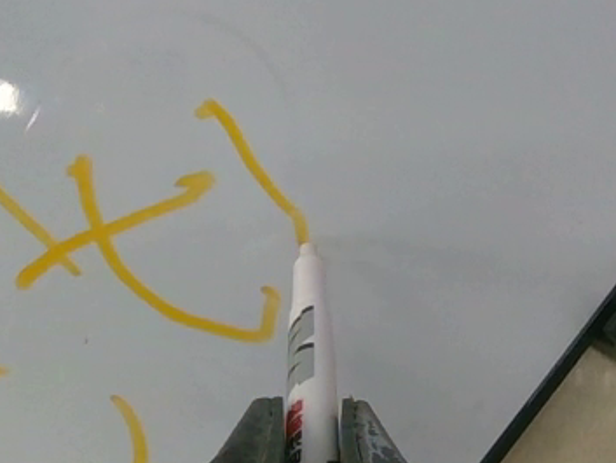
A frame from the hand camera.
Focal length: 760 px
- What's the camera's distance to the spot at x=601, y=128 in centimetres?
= 21.7
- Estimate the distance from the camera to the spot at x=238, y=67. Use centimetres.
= 19.1
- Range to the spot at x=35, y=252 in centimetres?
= 19.4
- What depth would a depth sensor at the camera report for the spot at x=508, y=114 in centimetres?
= 20.8
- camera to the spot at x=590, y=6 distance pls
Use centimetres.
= 21.0
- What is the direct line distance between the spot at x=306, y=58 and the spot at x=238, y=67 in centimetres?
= 1.7
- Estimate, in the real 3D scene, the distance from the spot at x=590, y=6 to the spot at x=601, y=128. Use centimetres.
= 3.4
